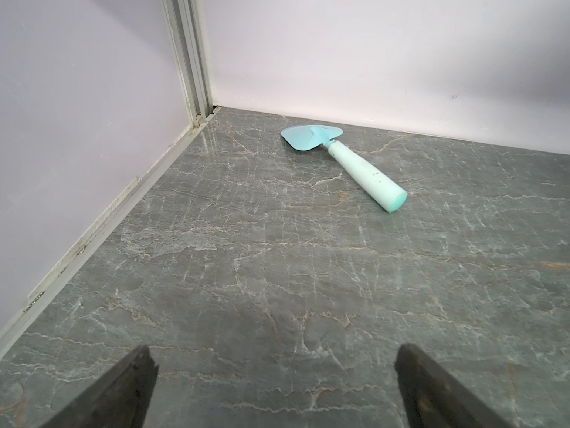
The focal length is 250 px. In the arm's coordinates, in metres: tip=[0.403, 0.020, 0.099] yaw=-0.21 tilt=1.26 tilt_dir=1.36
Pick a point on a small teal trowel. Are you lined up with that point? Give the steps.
Small teal trowel: at (305, 137)
Going straight down, the gripper lands at: (270, 410)
Error right in the image ≈ 0.047 m
Error up in the image ≈ 0.261 m
Image right, in the arm's axes = (cos(yaw), sin(yaw)) = (cos(-0.21), sin(-0.21)) = (0.978, -0.208)
Image up, in the arm's axes = (-sin(yaw), cos(yaw)) = (0.208, 0.978)
Move = error right · image right + error up · image up = 0.047 · (0.978, -0.208) + 0.261 · (0.208, 0.978) = (0.100, 0.245) m
Target = tip + move = (0.403, 0.020) + (0.100, 0.245) = (0.503, 0.265) m
Distance to move = √(0.100² + 0.245²) = 0.265 m
Lined up (within 0.02 m)? 0.265 ≥ 0.02, so no
